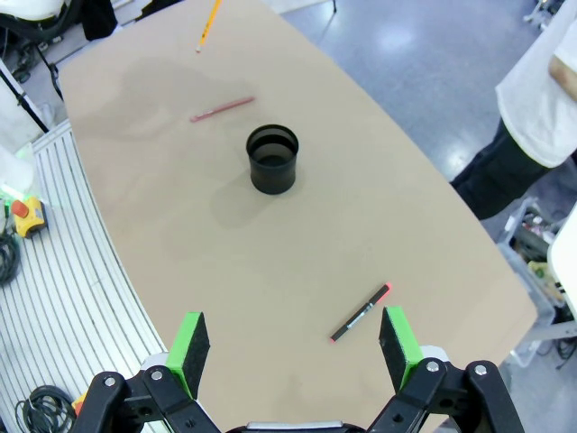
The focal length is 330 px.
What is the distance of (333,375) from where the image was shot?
0.480 meters

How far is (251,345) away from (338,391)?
0.158 metres

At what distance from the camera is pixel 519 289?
1.741ft

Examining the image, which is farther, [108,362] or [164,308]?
[108,362]

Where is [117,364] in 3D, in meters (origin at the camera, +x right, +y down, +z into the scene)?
(-0.364, 0.299, 0.589)

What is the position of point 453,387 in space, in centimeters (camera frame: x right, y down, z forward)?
(5.2, 5.1, 8.6)

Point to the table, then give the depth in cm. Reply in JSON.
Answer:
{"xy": [162, 234], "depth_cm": 55.1}

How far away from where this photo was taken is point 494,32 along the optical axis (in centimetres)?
231.1

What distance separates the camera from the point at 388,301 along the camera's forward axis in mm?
522

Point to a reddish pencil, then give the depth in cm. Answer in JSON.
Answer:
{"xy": [223, 108], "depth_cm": 64.4}

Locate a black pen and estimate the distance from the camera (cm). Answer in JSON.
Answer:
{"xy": [360, 313], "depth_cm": 50.4}

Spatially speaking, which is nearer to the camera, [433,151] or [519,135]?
[519,135]

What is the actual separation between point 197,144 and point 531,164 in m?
0.940

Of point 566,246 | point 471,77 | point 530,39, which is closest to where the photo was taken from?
point 566,246

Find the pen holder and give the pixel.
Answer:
(273,161)

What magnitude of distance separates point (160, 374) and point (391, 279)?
495 mm

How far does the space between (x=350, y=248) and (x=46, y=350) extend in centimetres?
72.6

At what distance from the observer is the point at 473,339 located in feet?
1.634

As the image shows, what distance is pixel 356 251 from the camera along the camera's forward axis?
55.1 centimetres

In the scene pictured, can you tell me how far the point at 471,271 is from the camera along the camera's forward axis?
1.777 feet

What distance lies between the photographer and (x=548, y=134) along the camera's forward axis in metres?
0.686
